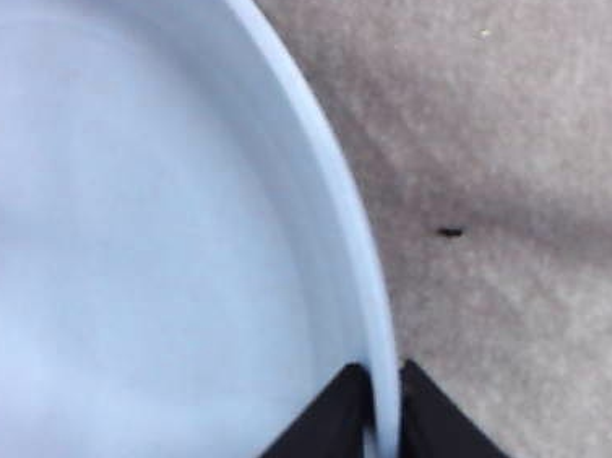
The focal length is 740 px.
what depth is the spot at pixel x=559, y=148 at
Tell me briefly. Answer: The camera is 14.9 centimetres from the spot at pixel x=559, y=148.
If you measured straight from the blue plate seen at x=62, y=255 to the spot at pixel x=31, y=17 with a ruler, what would you get? Tell me briefly. Answer: approx 5.2 centimetres
In three-dimensional space, how far apart are the spot at pixel x=565, y=30 and the spot at pixel x=288, y=187? Tell me briefly. Answer: About 6.5 centimetres, straight-line.
Tell me the distance between the camera and the spot at pixel x=559, y=197. Tell me briefly. Answer: Roughly 15.1 centimetres.
